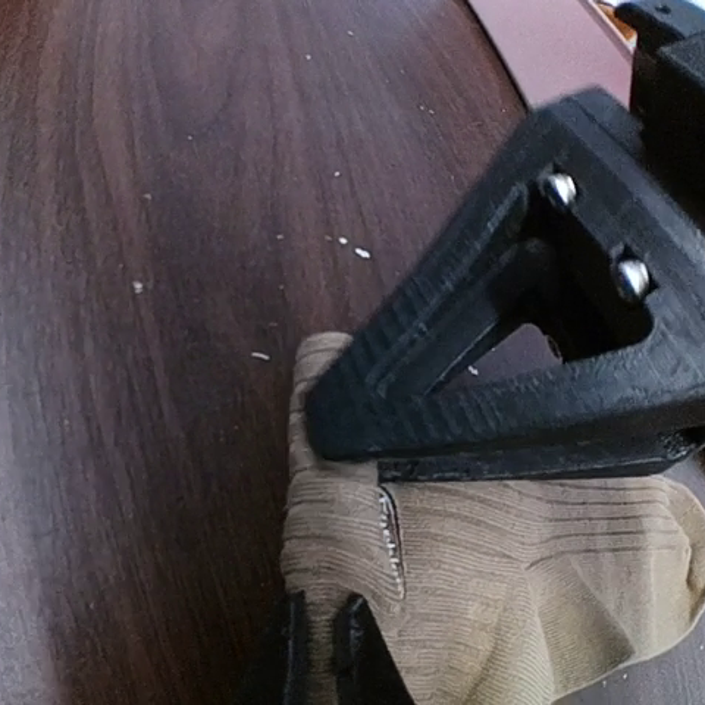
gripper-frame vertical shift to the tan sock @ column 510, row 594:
2.5 centimetres down
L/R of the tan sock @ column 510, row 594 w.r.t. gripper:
right
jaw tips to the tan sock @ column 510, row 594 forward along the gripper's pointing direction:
2.1 centimetres
